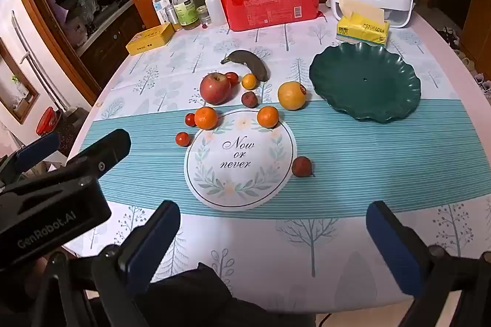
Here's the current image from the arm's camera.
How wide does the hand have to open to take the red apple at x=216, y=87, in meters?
Probably around 0.063 m.
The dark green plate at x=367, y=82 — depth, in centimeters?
42.9 cm, roughly.
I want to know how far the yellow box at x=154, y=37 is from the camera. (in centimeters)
Depth: 65.8 cm.
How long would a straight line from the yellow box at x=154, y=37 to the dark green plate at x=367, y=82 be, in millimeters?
Estimated: 697 mm.
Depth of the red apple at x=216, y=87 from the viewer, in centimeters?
I'd estimate 42.1 cm.
